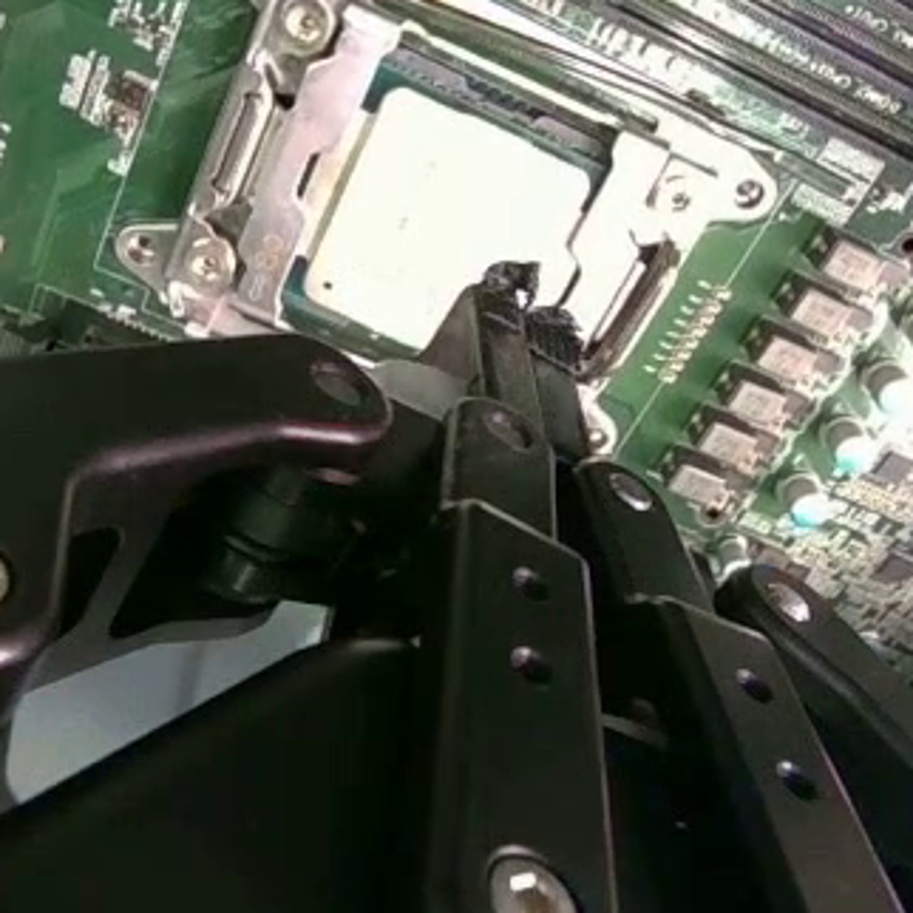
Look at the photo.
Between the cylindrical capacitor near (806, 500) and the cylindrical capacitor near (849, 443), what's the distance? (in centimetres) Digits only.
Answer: 1.5
